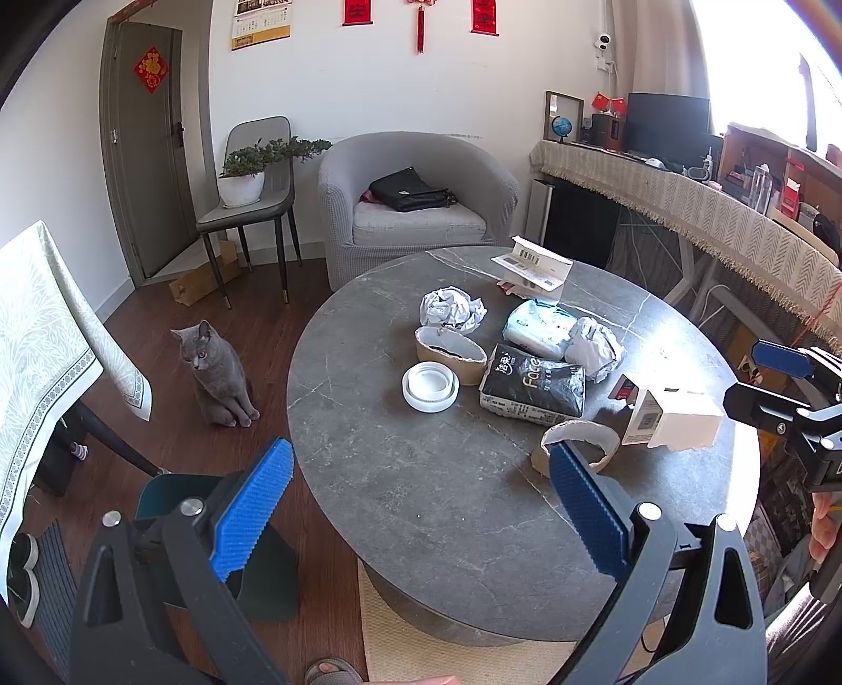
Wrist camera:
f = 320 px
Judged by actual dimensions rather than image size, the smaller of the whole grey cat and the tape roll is the tape roll.
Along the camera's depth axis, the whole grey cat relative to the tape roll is farther.
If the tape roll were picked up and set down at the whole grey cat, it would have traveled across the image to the left.
